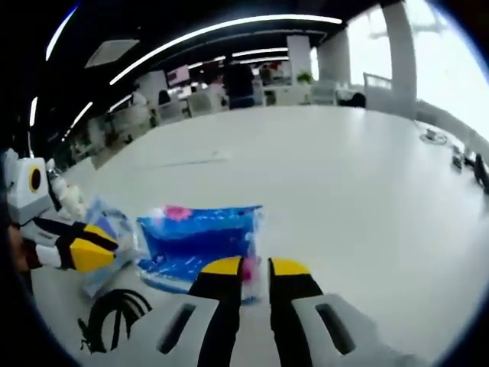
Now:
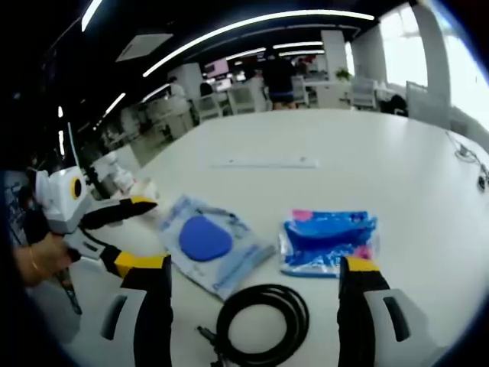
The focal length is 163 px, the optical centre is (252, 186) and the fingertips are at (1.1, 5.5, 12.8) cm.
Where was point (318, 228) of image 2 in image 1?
[182, 228]
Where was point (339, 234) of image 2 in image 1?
[199, 235]
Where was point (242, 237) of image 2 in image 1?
[122, 238]
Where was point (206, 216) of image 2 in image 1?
[107, 218]
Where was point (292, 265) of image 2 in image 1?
[150, 271]
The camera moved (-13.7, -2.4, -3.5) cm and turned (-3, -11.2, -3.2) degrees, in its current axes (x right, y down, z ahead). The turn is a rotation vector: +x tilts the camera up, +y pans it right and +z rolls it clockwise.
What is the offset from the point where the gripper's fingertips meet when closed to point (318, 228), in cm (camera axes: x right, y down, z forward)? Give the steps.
In image 1: (182, 228)
Lens distortion: too large to triangulate
Depth by eye ≈ 19.8 cm
Right of the camera ≈ 8.8 cm
Down from the camera ≈ 5.5 cm
From the fingertips = (right, down, depth) − fingertips = (8.8, 5.5, 19.8) − (1.1, 5.5, 12.8) = (7.7, 0.0, 7.0) cm
Between the fingers? no
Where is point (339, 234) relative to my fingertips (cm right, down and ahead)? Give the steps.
In image 1: (199, 235)
Lens distortion: too large to triangulate
Depth by eye ≈ 18.0 cm
Right of the camera ≈ 11.1 cm
Down from the camera ≈ 6.0 cm
From the fingertips = (right, down, depth) − fingertips = (11.1, 6.0, 18.0) − (1.1, 5.5, 12.8) = (10.0, 0.5, 5.2) cm
Between the fingers? no
